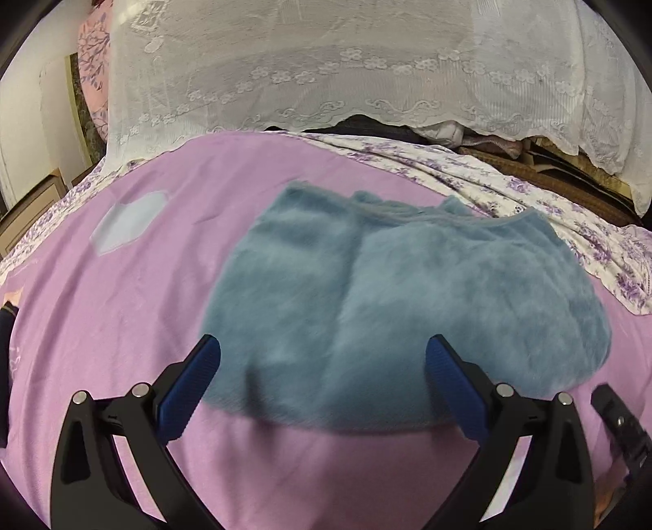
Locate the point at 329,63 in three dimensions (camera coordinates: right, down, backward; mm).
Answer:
(12, -478, -444)

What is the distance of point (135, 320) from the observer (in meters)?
0.18

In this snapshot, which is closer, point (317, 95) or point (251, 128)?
point (317, 95)

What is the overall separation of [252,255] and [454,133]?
0.54 m

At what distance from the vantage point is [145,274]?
0.743ft

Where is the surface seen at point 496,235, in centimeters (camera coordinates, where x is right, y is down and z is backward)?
(17.8, -3.4, -21.6)

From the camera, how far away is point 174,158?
0.51 metres

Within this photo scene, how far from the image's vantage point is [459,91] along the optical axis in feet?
1.27

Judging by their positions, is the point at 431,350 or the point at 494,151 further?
the point at 494,151

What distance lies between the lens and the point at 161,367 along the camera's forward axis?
0.15 meters

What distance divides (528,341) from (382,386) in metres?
0.12

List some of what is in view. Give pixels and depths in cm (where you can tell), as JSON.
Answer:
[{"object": "pink blanket", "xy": [122, 326], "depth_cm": 17.6}, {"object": "white lace cover", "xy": [367, 82]}, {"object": "purple-flowered sheet", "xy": [569, 228]}, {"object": "fluffy grey-blue garment", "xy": [408, 309], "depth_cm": 16.6}]

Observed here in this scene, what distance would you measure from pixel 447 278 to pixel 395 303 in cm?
4.7

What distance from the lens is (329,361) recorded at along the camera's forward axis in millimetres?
152

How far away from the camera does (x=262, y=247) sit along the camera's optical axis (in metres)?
0.20

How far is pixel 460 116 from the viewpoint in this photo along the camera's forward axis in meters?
0.42

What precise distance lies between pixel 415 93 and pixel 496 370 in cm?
56.1
